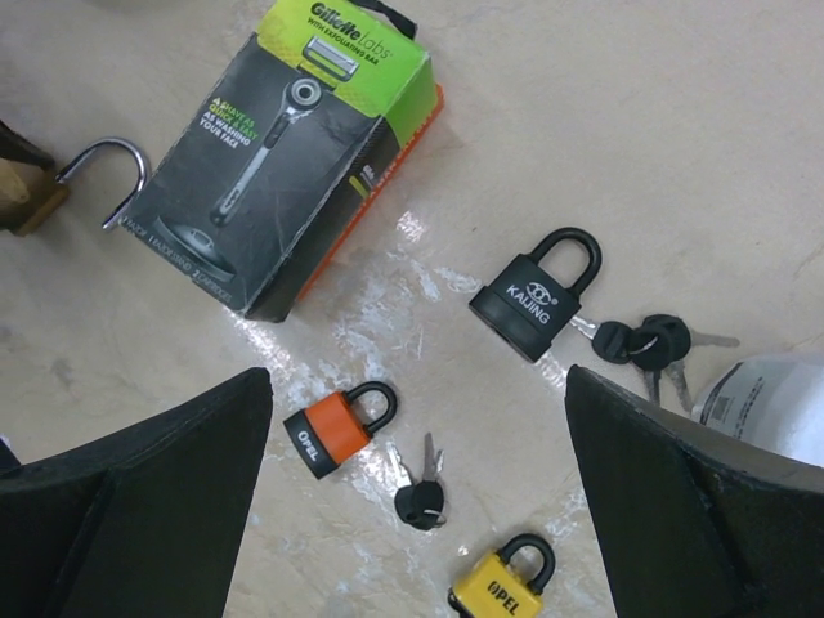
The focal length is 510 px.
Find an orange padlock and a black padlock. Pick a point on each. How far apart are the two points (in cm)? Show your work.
Orange padlock: pixel (327, 431), depth ≈ 33.0 cm
Black padlock: pixel (524, 305), depth ≈ 31.7 cm
Difference in the image plane ≈ 15.0 cm
Depth difference = 33.0 - 31.7 = 1.3 cm
Distance = √(difference in the image plane² + depth difference²) = √(15.0² + 1.3²) = 15.1 cm
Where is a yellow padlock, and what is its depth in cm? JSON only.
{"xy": [493, 592], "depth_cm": 30.9}
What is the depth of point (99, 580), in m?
0.070
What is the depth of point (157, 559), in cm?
8.4
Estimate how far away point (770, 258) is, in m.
0.328
